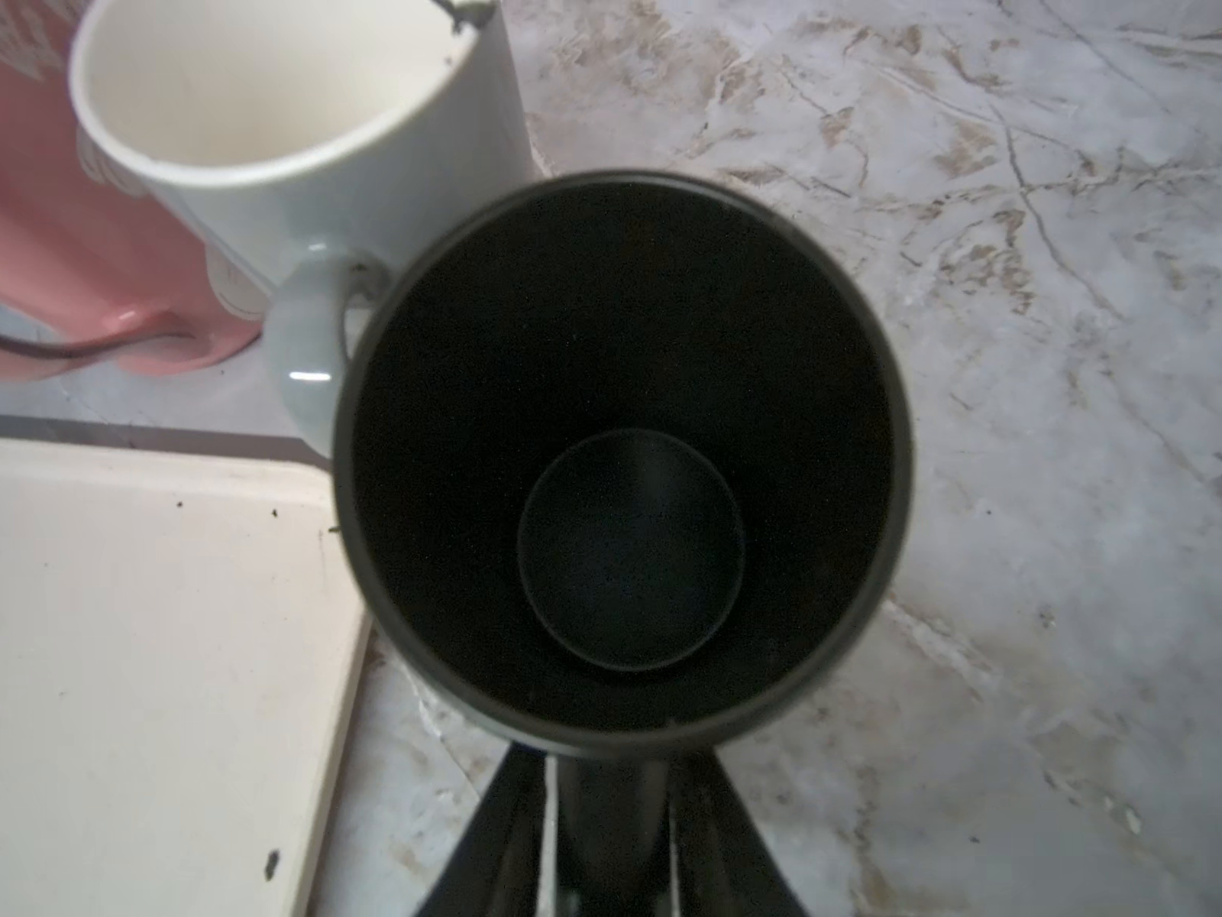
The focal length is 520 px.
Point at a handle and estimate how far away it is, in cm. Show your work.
Location: (307, 358)
Edge pixels: (289, 412), (345, 249)
Size in the image = sqrt((345 - 289)^2 + (412 - 249)^2) = 172 px
Real size: about 3.0 cm
Depth = focal length * real size / size in the image = 520 * 3.0 / 172 = 9.1 cm
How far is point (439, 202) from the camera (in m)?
0.099
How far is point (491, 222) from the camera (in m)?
0.082
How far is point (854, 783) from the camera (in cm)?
13.7
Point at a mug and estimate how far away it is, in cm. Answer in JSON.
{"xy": [307, 157], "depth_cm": 8.3}
